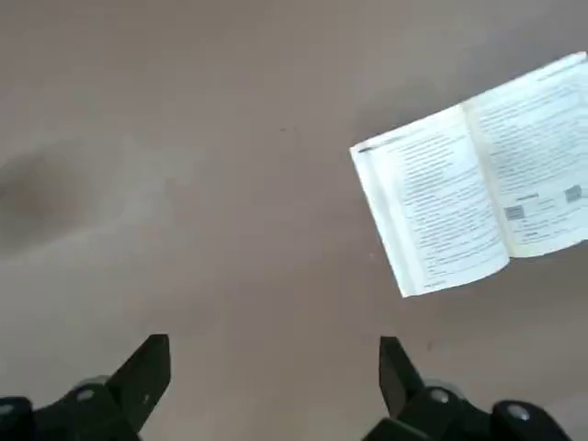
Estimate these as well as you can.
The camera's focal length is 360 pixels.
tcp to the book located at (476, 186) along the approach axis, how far around 0.35 meters
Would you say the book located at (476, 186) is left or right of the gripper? right
